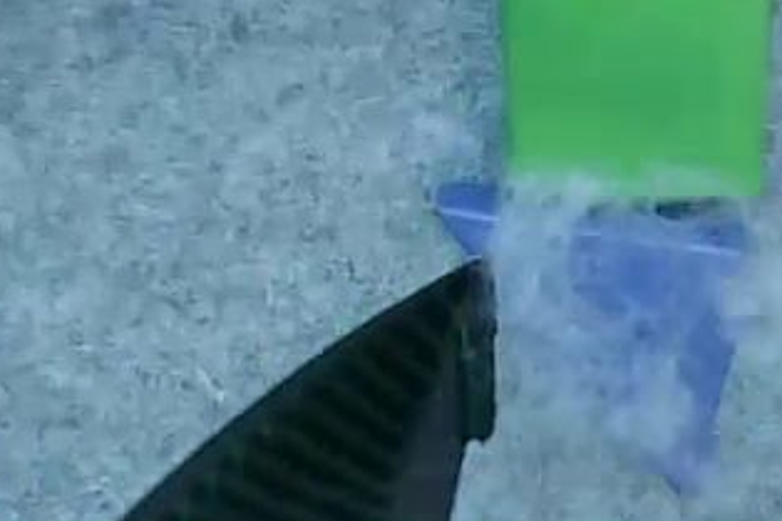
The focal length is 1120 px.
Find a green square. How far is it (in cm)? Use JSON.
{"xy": [636, 48], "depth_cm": 14.4}
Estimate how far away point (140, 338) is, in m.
0.175
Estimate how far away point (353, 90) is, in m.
0.158
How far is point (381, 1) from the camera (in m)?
0.153
